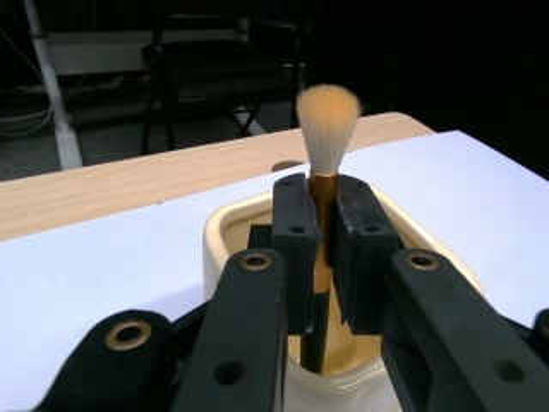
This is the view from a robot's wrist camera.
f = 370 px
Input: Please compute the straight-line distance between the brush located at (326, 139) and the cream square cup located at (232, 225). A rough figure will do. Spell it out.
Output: sixty-five millimetres
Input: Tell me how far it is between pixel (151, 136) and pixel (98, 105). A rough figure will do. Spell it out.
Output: three hundred seventy-seven millimetres
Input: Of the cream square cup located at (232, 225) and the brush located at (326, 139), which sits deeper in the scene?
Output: the cream square cup
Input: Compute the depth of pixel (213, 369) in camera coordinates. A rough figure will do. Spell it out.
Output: fifty millimetres
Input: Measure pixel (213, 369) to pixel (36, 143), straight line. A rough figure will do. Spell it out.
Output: one thousand six hundred seventy millimetres
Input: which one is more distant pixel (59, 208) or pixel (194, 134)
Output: pixel (194, 134)
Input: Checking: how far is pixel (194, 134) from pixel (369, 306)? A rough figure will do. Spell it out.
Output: one thousand five hundred fifty-nine millimetres
